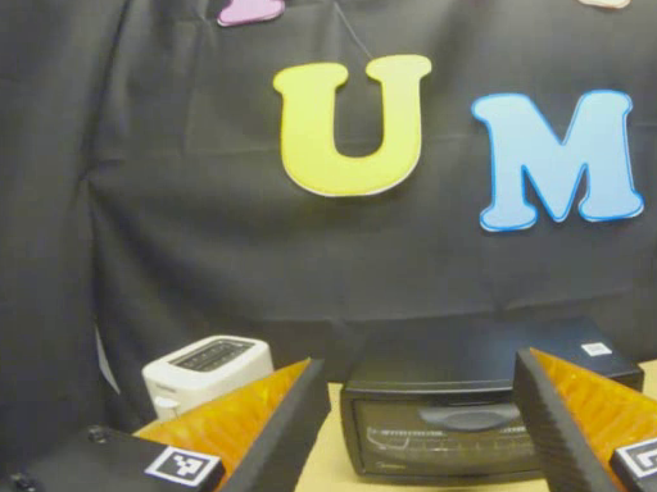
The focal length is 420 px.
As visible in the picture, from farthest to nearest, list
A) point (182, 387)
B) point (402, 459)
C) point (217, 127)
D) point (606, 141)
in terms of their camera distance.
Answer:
1. point (217, 127)
2. point (606, 141)
3. point (182, 387)
4. point (402, 459)

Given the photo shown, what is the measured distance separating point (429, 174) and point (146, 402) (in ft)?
3.373

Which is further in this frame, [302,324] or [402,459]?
[302,324]

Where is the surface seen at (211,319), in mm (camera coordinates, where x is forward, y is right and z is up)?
(943, -282, -205)

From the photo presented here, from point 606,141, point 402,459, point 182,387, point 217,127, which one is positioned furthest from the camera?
point 217,127

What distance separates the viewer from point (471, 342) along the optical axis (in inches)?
22.67

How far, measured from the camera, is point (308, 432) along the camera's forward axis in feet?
0.440

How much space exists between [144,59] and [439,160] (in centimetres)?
85.7

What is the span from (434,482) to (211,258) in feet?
2.244

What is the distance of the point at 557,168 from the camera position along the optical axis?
73.8cm

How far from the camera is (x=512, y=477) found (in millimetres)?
441

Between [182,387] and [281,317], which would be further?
[281,317]

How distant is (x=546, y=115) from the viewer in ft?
2.431

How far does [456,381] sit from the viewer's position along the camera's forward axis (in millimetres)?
453

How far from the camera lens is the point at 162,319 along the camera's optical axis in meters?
0.970

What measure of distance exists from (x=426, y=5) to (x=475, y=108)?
341mm

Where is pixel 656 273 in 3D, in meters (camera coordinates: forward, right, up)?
(0.672, 0.681, -0.105)

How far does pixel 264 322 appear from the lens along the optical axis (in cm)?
91.1

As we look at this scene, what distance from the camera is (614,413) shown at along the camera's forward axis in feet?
0.297

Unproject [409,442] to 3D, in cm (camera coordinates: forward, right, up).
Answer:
(46.1, 8.7, -28.8)

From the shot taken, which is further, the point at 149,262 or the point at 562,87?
the point at 149,262

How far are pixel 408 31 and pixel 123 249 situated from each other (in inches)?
36.18

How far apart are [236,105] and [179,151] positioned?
7.44 inches
